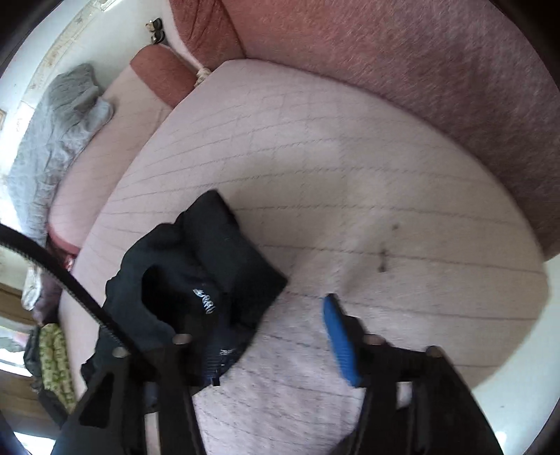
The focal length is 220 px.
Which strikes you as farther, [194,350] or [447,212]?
[447,212]

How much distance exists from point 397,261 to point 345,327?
7.7 cm

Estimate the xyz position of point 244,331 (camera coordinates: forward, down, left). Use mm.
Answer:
(158, 71, 26)

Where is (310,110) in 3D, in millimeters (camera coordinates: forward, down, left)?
(217, -150, -37)

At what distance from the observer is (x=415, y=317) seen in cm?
11.9

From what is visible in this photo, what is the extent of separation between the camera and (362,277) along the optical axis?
0.14 metres

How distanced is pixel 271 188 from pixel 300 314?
0.12 m

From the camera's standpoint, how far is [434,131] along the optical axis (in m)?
0.14

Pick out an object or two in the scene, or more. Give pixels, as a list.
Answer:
- pants [209, 259]

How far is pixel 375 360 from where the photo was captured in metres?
0.07

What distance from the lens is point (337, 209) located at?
169 mm

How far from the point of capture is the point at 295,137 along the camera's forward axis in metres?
0.21

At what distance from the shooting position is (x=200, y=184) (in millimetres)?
261

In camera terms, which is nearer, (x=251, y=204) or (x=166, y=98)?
(x=251, y=204)

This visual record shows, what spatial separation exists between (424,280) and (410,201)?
61 mm

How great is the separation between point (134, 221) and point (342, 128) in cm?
36.2

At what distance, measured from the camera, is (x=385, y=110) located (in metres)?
0.17

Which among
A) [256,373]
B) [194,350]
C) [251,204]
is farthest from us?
[251,204]
